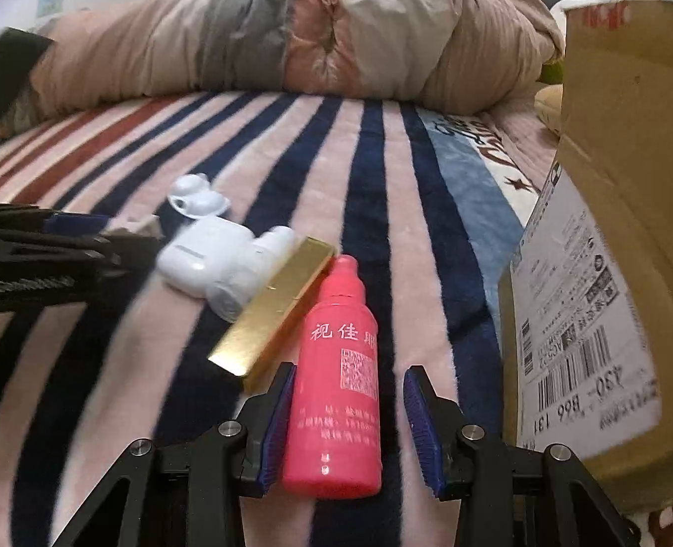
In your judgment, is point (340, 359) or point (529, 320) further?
point (529, 320)

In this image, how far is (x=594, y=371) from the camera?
65mm

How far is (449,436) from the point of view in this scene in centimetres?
7.0

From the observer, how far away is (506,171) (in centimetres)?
33.1

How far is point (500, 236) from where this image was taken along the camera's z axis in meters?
0.223

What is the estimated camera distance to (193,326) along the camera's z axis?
136mm

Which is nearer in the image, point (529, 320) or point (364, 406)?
point (364, 406)

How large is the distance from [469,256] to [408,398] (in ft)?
0.424

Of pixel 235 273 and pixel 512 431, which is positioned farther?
pixel 235 273

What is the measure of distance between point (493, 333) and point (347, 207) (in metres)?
0.131

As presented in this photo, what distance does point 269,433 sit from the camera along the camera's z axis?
7.4cm

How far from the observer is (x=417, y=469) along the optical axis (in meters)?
0.101

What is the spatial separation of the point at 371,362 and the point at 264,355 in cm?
4.3

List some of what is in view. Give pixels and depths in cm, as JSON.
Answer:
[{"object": "pink bottle", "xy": [338, 379], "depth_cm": 9.7}]

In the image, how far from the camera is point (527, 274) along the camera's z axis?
13.8cm

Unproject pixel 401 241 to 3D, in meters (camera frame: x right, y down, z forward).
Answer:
(0.043, -0.021, 0.201)

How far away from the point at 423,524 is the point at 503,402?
7.2 cm

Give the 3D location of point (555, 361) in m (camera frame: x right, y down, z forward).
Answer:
(0.082, 0.032, 0.090)
